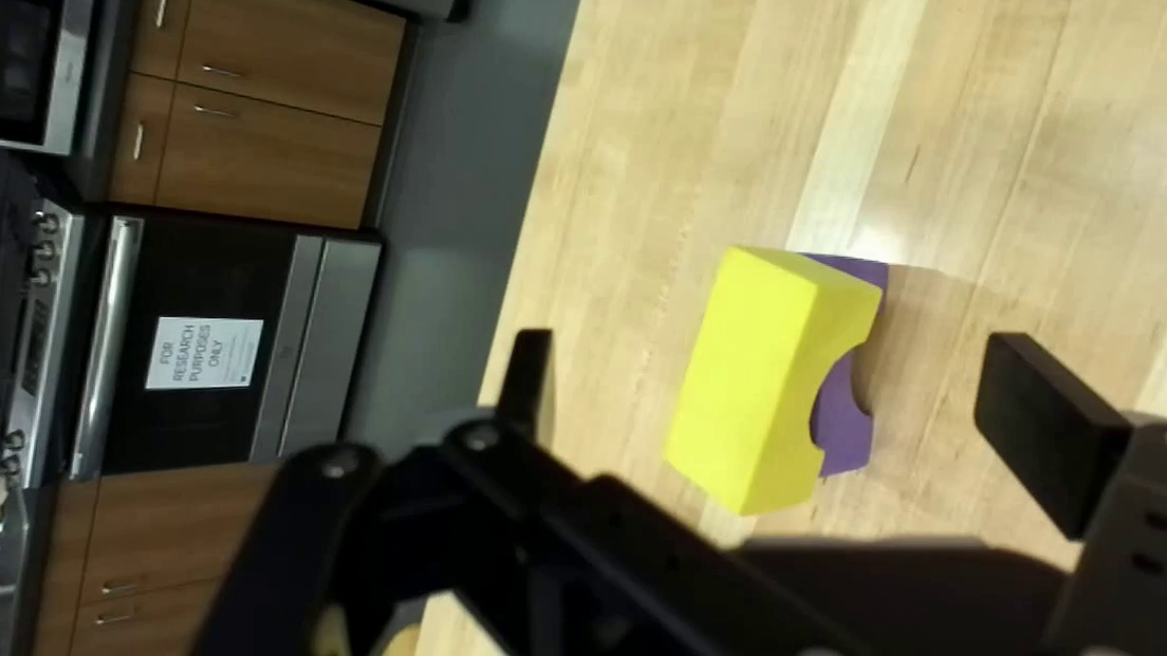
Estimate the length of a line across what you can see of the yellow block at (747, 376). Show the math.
Real size ≈ 4.1 cm
Edge pixels: (691, 357), (814, 400)
Size in the image = √((814 - 691)² + (400 - 357)²) = 130 px
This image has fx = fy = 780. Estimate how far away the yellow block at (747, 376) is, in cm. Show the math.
Depth = focal length × real size / size in the image = 780 × 4.1 / 130 = 24.6 cm
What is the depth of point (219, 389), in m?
2.38
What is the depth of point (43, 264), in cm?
201.7
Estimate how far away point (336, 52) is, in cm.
230.8
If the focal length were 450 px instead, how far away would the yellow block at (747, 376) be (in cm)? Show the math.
Depth = focal length × real size / size in the image = 450 × 4.1 / 130 = 14.2 cm
